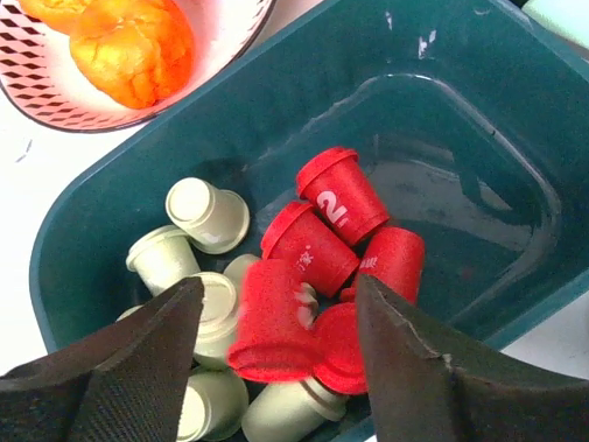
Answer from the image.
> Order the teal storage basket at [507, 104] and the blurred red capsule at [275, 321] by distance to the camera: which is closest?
The blurred red capsule.
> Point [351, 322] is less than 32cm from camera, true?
Yep.
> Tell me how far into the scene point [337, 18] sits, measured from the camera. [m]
0.219m.
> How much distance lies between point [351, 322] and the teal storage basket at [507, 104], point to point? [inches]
5.1in.
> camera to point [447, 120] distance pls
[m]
0.246m.
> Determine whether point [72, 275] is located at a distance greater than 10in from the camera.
Nope.
